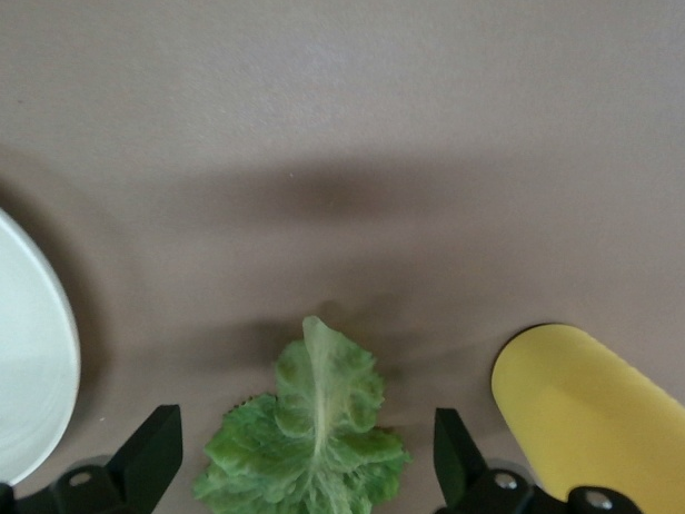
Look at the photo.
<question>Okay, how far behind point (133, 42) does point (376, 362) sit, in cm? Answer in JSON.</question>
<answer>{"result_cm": 4.8}</answer>
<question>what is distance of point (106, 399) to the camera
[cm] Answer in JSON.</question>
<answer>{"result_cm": 24.4}</answer>
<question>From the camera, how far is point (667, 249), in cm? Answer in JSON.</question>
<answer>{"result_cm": 22.8}</answer>
